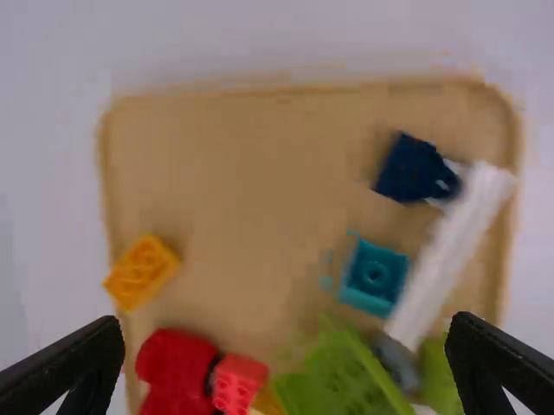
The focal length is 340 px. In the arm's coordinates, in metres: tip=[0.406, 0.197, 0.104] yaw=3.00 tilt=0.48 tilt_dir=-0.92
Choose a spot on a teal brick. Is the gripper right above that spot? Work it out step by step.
Teal brick: pixel (375, 277)
Going straight down, the gripper lands at: (349, 249)
Offset right in the image ≈ 0.015 m
Offset up in the image ≈ -0.014 m
Image right, in the arm's axes = (cos(yaw), sin(yaw)) = (cos(3.00), sin(3.00)) = (-0.990, 0.141)
Image up, in the arm's axes = (-sin(yaw), cos(yaw)) = (-0.141, -0.990)
Move = offset right × image right + offset up × image up = 0.015 × (-0.990, 0.141) + (-0.014) × (-0.141, -0.990) = (-0.013, 0.016) m
Goal = tip + move = (0.406, 0.197) + (-0.013, 0.016) = (0.393, 0.213) m
Distance to move = √((-0.013)² + 0.016²) = 0.021 m
Lined up (within 0.02 m)? 0.021 ≥ 0.02, so no
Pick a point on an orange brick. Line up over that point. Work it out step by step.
Orange brick: pixel (142, 272)
Going straight down, the gripper lands at: (349, 249)
Offset right in the image ≈ -0.150 m
Offset up in the image ≈ -0.030 m
Image right, in the arm's axes = (cos(yaw), sin(yaw)) = (cos(3.00), sin(3.00)) = (-0.990, 0.141)
Image up, in the arm's axes = (-sin(yaw), cos(yaw)) = (-0.141, -0.990)
Move = offset right × image right + offset up × image up = -0.150 × (-0.990, 0.141) + (-0.030) × (-0.141, -0.990) = (0.153, 0.009) m
Goal = tip + move = (0.406, 0.197) + (0.153, 0.009) = (0.559, 0.206) m
Distance to move = √(0.153² + 0.009²) = 0.153 m
Lined up already (within 0.02 m)? 0.153 ≥ 0.02, so no
